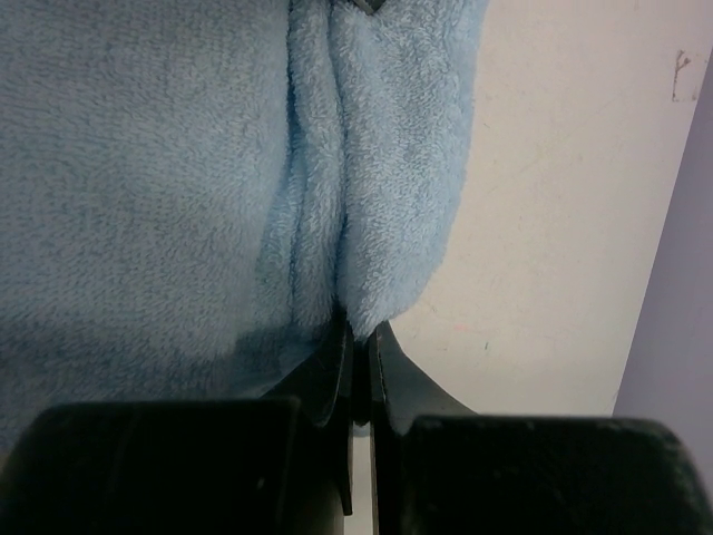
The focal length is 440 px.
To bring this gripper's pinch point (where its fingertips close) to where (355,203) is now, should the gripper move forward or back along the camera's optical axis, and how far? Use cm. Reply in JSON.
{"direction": "back", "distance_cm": 2.0}

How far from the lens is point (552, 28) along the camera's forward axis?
242mm

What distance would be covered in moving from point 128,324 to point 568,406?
37.6 cm

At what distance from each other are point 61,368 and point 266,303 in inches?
2.15

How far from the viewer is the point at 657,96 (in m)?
0.382

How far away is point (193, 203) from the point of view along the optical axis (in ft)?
0.367

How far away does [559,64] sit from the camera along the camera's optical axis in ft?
0.836

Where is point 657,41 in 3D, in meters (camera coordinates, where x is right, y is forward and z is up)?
(0.241, 0.357, 0.192)

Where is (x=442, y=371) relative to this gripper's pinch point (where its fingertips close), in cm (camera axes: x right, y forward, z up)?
(4.3, 8.4, -3.4)

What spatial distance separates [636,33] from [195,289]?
1.223ft

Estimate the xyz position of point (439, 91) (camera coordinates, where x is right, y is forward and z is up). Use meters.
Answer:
(0.023, 0.134, 0.056)

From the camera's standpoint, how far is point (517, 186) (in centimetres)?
24.9

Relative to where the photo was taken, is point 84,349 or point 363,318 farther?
point 363,318

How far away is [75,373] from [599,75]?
1.108 feet

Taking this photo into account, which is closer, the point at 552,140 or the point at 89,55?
the point at 89,55

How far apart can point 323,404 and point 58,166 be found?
80 mm

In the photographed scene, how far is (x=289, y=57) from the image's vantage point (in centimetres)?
12.7

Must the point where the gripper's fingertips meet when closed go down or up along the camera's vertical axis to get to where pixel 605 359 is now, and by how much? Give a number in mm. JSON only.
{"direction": "down", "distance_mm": 65}

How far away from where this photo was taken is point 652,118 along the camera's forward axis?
38.2 centimetres

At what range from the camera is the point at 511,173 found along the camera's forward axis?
24.2cm

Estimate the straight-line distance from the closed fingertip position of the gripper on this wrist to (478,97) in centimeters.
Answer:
13.1

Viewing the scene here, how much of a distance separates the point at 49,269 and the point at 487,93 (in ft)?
0.637

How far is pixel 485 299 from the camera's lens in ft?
0.814

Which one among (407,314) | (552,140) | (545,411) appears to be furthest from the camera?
(545,411)

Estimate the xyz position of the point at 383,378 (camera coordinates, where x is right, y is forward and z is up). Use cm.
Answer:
(0.4, 9.2, -2.2)

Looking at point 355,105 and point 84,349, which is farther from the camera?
point 355,105

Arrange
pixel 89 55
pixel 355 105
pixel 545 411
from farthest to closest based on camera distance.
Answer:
pixel 545 411, pixel 355 105, pixel 89 55
